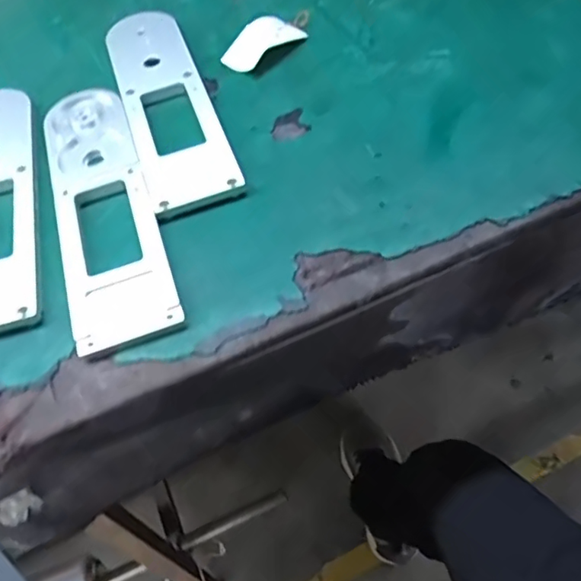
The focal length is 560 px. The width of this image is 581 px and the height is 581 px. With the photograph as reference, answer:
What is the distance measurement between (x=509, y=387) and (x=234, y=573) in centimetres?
64.1

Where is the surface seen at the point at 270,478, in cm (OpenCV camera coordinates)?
(-3.7, 35.2, 104.6)

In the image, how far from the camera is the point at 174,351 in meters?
0.402

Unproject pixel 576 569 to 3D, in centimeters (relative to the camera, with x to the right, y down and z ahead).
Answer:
(24.2, 23.6, 47.8)

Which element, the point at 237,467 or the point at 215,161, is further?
the point at 237,467

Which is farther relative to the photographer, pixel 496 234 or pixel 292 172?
pixel 292 172

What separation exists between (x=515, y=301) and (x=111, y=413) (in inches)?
14.37

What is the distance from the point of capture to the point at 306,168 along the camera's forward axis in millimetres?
487

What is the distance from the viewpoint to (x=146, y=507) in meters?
0.900

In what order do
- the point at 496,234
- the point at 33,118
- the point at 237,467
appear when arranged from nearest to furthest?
the point at 496,234 → the point at 33,118 → the point at 237,467

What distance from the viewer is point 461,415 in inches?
46.95

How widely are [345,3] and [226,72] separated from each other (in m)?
0.156

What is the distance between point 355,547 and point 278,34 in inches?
33.06

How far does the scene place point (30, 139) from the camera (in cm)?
52.6

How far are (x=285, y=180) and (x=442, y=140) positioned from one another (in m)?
0.137

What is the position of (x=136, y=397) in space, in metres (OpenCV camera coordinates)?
(-0.108, 0.075, 0.391)

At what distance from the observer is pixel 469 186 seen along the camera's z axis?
1.494 ft

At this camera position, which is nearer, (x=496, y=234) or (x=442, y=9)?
(x=496, y=234)

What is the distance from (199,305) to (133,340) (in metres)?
0.055

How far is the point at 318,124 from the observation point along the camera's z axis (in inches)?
20.36

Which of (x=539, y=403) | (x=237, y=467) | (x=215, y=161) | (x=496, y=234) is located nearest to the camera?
(x=496, y=234)

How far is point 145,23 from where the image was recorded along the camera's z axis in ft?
1.950

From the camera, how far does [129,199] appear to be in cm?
47.4
